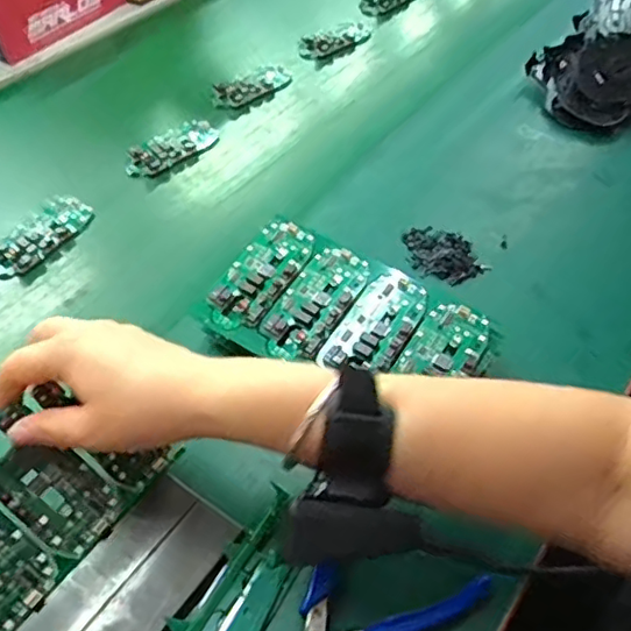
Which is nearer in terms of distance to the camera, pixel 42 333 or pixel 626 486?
pixel 626 486

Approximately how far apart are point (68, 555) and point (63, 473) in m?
0.046

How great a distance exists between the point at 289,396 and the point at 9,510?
0.558 ft

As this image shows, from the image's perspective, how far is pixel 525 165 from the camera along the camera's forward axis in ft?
2.047

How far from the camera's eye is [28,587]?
370 mm

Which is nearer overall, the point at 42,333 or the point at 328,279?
the point at 42,333

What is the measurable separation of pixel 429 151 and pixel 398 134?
3.9 cm

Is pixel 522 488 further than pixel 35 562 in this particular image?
No

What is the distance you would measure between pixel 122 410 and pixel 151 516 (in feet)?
0.362

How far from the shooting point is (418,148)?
0.659 m

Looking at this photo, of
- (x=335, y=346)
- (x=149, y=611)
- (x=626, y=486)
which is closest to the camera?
(x=626, y=486)

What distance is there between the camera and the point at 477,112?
0.680 meters

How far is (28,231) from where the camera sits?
22.99 inches

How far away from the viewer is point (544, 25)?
0.809m

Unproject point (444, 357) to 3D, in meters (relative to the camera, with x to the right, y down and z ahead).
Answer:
(0.085, 0.028, 0.438)

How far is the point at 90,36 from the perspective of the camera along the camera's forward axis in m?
0.820

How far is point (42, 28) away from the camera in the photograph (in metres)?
0.770

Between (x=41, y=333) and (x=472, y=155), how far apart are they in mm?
435

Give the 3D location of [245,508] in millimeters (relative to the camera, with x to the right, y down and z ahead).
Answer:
(-43, 119, 414)

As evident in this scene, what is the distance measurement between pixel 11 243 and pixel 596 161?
0.534 m

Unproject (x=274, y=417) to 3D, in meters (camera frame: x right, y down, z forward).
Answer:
(-0.020, 0.051, 0.334)

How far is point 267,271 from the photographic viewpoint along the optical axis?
0.484 m

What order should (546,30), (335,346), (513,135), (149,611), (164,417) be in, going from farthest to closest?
1. (546,30)
2. (513,135)
3. (335,346)
4. (149,611)
5. (164,417)
